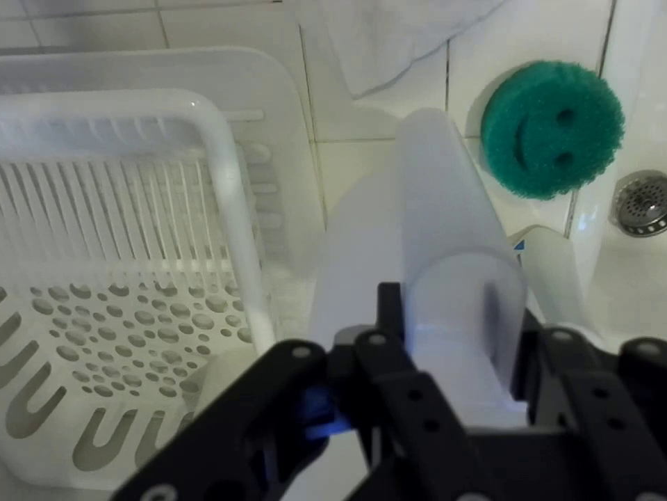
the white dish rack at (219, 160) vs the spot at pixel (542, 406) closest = spot at pixel (542, 406)
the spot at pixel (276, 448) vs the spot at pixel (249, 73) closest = spot at pixel (276, 448)
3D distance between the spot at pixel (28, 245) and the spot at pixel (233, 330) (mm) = 214
